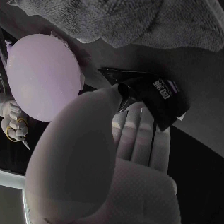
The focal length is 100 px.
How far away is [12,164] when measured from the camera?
848mm

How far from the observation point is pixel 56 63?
13.9 centimetres

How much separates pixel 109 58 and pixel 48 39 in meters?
0.121

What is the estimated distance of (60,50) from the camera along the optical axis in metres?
0.146

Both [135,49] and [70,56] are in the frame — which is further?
[70,56]

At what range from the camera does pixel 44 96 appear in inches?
5.58

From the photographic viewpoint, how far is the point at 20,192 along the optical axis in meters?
0.794

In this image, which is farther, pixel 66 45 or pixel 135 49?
pixel 66 45

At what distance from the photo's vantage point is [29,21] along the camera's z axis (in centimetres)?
13.8

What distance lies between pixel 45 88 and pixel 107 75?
12.1cm

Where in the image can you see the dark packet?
[161,98]

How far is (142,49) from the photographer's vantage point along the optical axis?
0.092 metres

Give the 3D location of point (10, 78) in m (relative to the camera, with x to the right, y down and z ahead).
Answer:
(-0.198, -0.055, 0.112)

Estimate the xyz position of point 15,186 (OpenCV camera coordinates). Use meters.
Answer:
(-1.402, 0.961, 0.789)

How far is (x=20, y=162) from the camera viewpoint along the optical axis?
0.964 meters

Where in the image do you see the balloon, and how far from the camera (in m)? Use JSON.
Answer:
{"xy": [42, 77], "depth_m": 0.129}

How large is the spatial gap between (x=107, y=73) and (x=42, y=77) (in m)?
0.122

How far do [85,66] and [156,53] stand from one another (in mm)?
190
